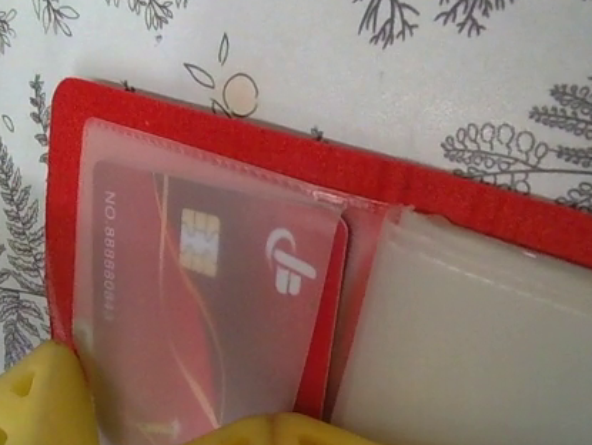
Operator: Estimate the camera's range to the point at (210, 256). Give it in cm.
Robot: Depth: 9.9 centimetres.
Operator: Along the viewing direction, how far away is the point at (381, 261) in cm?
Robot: The point at (381, 261) sits about 8.2 centimetres away.
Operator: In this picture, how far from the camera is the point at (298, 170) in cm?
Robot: It's 8.8 centimetres away.
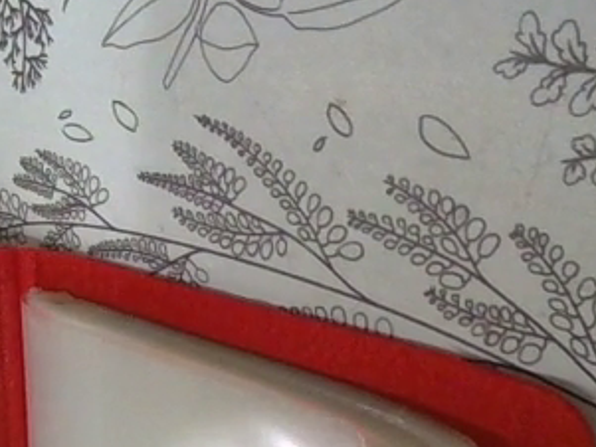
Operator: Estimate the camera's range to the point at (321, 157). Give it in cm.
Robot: Depth: 9.6 centimetres.
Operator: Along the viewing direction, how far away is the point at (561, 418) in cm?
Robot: The point at (561, 418) sits about 8.3 centimetres away.
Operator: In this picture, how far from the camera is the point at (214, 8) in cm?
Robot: It's 10.1 centimetres away.
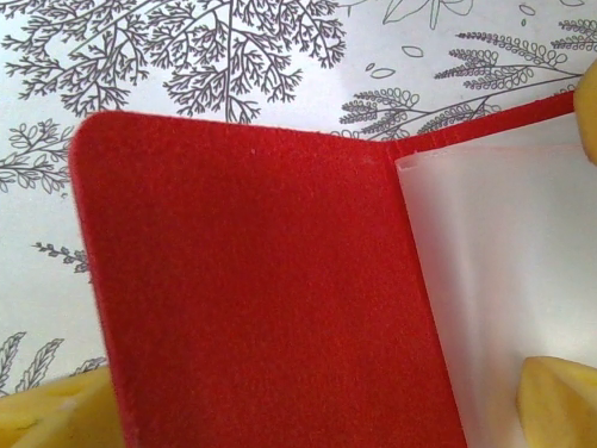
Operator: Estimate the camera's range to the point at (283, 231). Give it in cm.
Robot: Depth: 7.2 centimetres.
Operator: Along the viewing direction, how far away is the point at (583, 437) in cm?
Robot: The point at (583, 437) sits about 7.1 centimetres away.
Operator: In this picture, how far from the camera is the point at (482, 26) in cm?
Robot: It's 11.8 centimetres away.
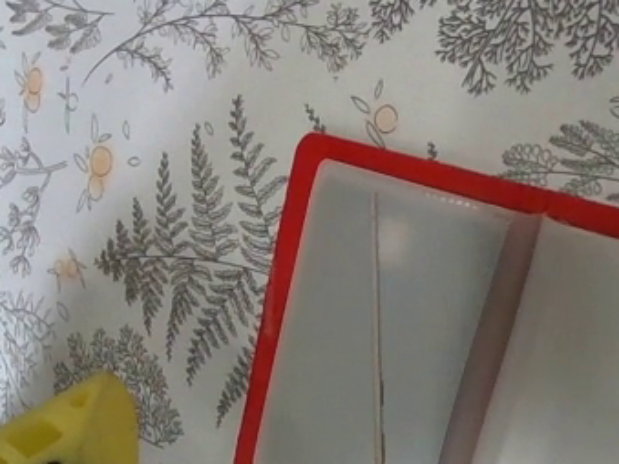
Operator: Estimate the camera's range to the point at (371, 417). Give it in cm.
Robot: Depth: 18.7 centimetres.
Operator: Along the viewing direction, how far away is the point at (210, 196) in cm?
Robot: The point at (210, 196) sits about 23.1 centimetres away.
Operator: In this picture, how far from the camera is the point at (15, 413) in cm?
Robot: It's 30.5 centimetres away.
